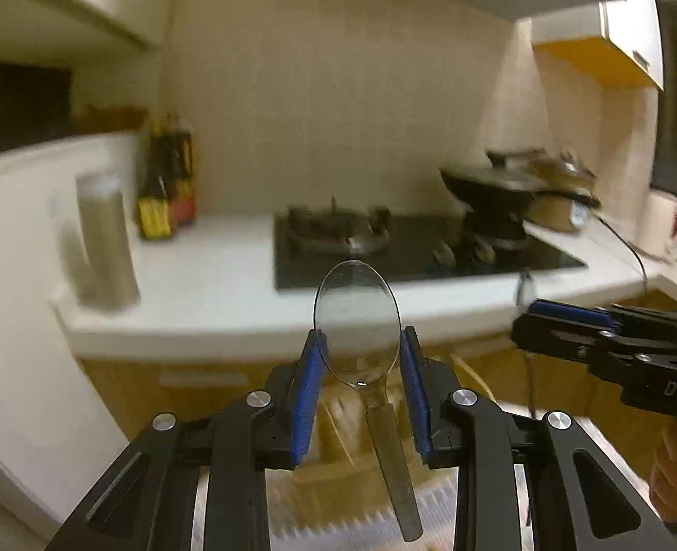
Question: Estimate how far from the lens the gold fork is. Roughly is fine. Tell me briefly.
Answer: This photo doesn't show any gold fork.

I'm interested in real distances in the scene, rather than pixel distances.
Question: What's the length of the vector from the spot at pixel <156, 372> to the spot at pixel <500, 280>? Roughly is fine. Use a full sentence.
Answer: The distance of the spot at pixel <156, 372> from the spot at pixel <500, 280> is about 60 cm.

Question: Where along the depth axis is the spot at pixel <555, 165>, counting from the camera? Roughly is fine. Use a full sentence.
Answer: In camera coordinates, the spot at pixel <555, 165> has a depth of 79 cm.

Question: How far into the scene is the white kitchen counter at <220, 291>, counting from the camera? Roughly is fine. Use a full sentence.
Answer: The range from the camera to the white kitchen counter at <220, 291> is 47 cm.

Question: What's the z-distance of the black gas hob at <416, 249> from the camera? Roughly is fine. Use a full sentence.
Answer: The photo places the black gas hob at <416, 249> at a depth of 65 cm.

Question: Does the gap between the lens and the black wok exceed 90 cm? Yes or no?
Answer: No

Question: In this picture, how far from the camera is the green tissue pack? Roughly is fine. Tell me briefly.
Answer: There isn't a green tissue pack in this view.

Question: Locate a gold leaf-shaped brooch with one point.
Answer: I can't answer that: there isn't a gold leaf-shaped brooch in the photo.

